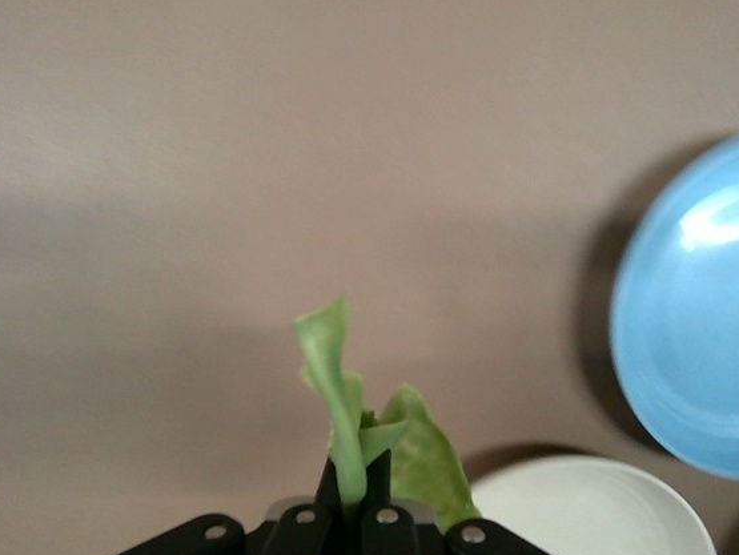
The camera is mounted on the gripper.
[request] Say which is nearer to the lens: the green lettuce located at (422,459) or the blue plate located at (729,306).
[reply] The green lettuce
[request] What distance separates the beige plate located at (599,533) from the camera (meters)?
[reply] 0.303m
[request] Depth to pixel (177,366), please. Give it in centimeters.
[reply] 28.7cm
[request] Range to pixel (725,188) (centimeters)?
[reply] 27.1cm
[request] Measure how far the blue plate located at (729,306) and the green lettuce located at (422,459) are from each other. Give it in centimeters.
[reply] 23.6cm
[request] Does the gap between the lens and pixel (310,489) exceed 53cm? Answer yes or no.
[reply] No
